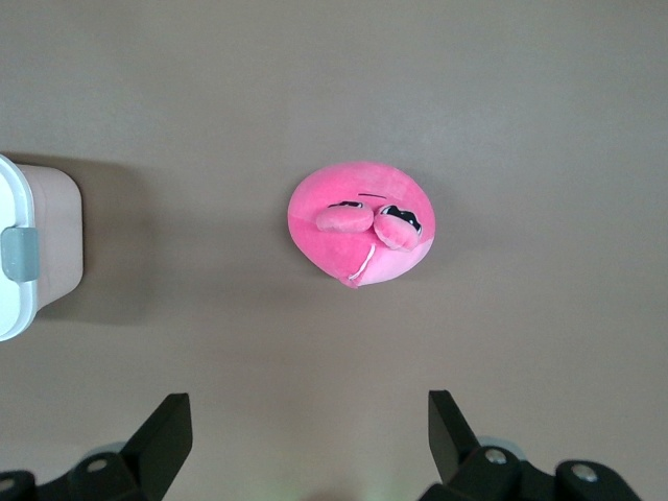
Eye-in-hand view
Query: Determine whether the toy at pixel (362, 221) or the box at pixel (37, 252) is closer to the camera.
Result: toy
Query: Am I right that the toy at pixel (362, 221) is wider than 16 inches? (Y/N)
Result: N
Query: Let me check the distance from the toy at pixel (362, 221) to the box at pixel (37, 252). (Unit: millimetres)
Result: 401
